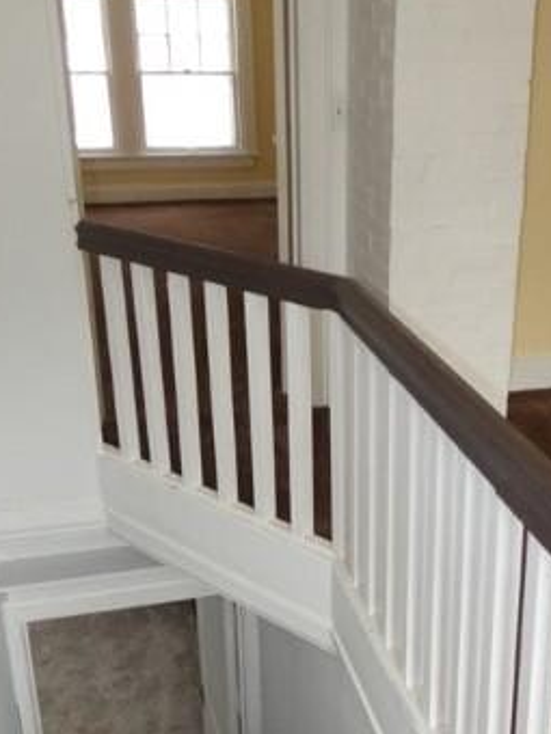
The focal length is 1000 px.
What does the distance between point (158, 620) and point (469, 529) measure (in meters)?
5.23

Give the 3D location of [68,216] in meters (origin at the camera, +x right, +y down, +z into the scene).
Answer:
(-0.61, -0.44, 3.14)

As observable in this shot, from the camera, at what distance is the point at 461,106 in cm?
303

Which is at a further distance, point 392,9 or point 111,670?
point 111,670

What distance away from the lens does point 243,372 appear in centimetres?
414

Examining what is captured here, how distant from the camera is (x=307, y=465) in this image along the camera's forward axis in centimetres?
259

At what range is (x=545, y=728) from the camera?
1.37 meters

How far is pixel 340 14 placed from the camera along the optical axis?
3.44m

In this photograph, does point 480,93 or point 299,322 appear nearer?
point 299,322

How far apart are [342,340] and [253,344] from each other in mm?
338

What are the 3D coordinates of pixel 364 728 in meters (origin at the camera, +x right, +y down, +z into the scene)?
(0.24, 0.99, 2.65)

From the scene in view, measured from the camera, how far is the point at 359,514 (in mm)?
2426

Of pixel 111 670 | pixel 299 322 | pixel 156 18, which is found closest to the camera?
pixel 299 322

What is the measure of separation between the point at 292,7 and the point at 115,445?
156cm

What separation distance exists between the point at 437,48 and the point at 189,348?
1132 mm

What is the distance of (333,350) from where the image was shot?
2.35 meters

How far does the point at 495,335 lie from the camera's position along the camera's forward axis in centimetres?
323

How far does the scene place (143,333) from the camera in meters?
2.95

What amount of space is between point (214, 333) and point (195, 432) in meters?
0.39

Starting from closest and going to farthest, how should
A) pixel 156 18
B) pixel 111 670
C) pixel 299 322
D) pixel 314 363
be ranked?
pixel 299 322, pixel 314 363, pixel 111 670, pixel 156 18

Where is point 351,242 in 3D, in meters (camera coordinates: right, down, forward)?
(0.27, -0.43, 3.54)

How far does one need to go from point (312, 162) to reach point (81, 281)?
0.91 meters

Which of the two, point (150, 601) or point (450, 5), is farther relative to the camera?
point (150, 601)
